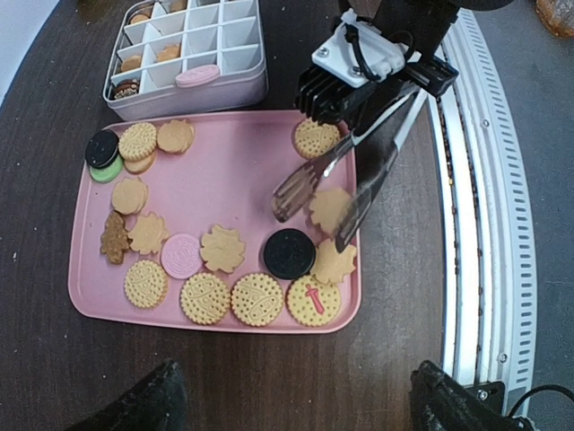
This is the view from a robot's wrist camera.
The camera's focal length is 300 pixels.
> The gripper should back off from the grey divided box seen at <216, 31>; which way should it move sideways?
Right
> Please say which is closer to the gripper's fingertips: the pale pink round cookie seen at <182, 262> or the pink tray seen at <239, 156>.
The pale pink round cookie
> I need the image direction: is the grey divided box seen at <216, 31> up or down from the pink tray seen at <239, 156> in this shot?
Up
